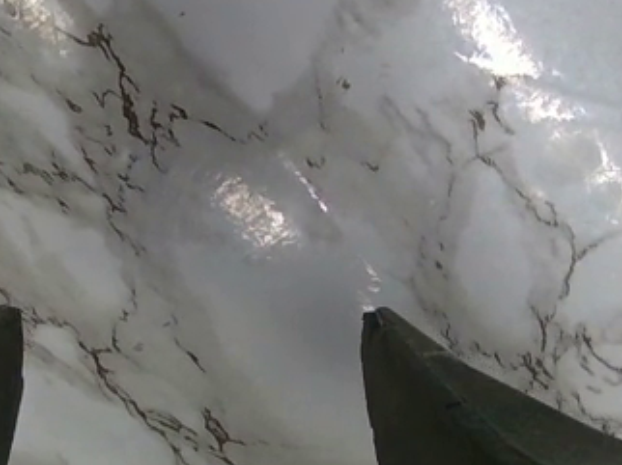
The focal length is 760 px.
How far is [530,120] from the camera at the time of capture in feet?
0.61

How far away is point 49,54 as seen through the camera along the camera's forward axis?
166mm

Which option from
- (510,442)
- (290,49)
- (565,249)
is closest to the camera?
(510,442)

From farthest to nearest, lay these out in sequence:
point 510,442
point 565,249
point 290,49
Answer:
point 565,249 → point 290,49 → point 510,442

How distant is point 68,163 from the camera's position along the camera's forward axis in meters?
0.18

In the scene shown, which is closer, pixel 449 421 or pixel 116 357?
pixel 449 421

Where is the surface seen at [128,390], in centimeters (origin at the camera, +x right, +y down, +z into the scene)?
(-5.2, 4.5, 21.0)

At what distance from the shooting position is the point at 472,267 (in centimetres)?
20.2

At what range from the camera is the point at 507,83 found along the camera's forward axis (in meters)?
0.18

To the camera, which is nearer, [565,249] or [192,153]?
[192,153]

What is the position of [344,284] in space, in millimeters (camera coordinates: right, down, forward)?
(8, 14, 201)

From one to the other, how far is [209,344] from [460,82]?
9.4 centimetres

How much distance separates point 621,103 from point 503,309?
0.197ft

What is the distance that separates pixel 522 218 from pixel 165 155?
91 mm

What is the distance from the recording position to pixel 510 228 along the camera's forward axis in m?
0.20

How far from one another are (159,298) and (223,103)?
5.6cm

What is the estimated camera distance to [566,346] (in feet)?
0.71

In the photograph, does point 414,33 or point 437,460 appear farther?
point 414,33

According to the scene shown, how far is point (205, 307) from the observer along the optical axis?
200mm

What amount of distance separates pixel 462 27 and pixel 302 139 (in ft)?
0.14

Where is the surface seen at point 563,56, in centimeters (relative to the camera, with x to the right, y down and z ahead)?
(5.7, -4.0, 17.9)

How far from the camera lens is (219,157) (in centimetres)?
18.2

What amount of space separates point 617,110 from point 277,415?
4.72 inches
